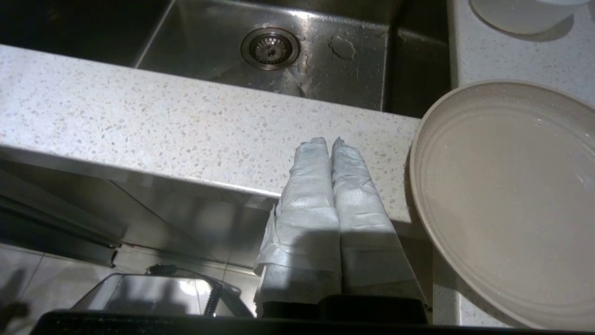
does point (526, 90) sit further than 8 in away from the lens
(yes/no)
yes

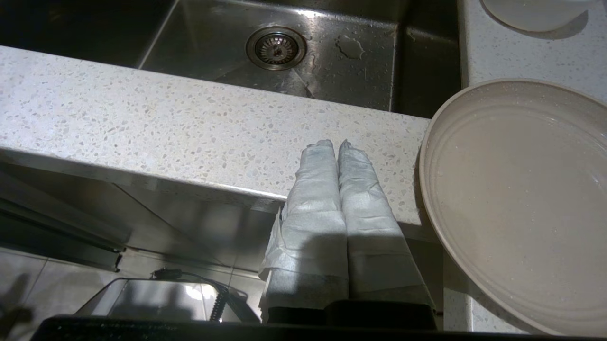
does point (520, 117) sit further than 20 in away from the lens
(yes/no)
no

